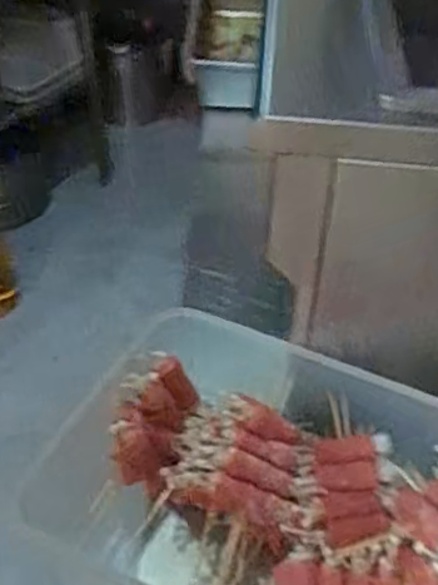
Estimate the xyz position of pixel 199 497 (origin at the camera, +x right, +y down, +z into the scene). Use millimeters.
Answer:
(-13, 147, 506)

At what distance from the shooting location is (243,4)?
1.133 meters

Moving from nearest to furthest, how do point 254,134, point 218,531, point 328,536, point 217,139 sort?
point 254,134
point 328,536
point 218,531
point 217,139

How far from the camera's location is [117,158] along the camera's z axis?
6.642ft

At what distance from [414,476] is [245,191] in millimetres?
1531

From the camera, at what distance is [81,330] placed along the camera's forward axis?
195.4cm

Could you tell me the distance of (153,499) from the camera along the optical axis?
1.745 feet

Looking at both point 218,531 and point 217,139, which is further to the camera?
point 217,139

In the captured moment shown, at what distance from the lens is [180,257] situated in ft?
6.873

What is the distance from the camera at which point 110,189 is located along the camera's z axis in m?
2.056

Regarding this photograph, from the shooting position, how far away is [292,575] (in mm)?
453

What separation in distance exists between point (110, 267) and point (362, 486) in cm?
165.2

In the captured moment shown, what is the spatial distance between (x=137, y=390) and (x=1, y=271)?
1.286 m

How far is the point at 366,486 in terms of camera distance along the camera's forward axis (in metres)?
0.482

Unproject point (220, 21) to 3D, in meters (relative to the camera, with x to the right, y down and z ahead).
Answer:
(0.005, -0.432, 1.166)

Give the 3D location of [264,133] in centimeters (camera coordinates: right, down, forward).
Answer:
(2.7, -9.2, 41.7)

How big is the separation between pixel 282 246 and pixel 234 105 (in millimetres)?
529

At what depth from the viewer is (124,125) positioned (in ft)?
6.651

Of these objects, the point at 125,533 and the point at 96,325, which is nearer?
the point at 125,533

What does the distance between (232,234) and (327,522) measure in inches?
63.22

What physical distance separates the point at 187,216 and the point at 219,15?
3.096 feet

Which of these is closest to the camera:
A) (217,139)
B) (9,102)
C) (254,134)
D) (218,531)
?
(254,134)

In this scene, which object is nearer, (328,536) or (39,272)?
(328,536)
